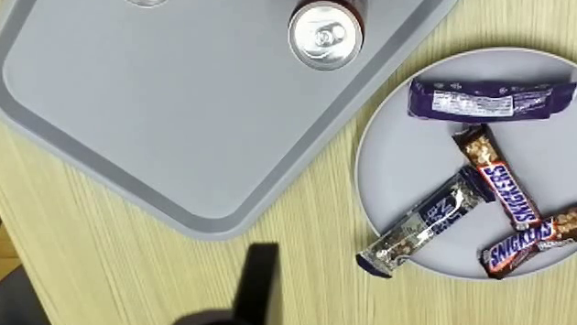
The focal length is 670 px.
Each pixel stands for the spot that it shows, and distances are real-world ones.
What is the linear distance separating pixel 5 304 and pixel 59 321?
0.441 metres

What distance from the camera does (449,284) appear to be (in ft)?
2.402

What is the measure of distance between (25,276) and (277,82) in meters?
0.773

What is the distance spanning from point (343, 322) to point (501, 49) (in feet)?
1.240

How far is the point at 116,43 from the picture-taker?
635mm

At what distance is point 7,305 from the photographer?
1.226 metres

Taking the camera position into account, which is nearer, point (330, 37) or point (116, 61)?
point (330, 37)

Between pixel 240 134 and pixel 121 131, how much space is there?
121mm

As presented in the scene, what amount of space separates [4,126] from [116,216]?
0.475 feet

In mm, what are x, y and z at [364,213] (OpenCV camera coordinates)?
(77, 52, 675)

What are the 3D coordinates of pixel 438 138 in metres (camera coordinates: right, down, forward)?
(0.145, -0.023, 0.637)

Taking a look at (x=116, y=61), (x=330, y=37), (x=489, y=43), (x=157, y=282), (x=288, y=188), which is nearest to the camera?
(x=330, y=37)

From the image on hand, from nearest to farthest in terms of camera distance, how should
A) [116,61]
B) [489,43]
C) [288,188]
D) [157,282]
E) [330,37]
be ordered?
[330,37] → [489,43] → [116,61] → [288,188] → [157,282]

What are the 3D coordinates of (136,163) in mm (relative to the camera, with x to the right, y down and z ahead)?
(-155, 2, 702)

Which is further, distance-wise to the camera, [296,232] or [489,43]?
[296,232]

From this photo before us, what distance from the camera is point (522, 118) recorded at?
1.939 feet

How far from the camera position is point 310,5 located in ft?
1.582

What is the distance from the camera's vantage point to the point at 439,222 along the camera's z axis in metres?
0.656

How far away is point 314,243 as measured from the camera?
2.390ft

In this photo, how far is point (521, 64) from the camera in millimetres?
584

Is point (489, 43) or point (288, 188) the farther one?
point (288, 188)

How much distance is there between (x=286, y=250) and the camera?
73.9 centimetres

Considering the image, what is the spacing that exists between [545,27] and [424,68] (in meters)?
0.109
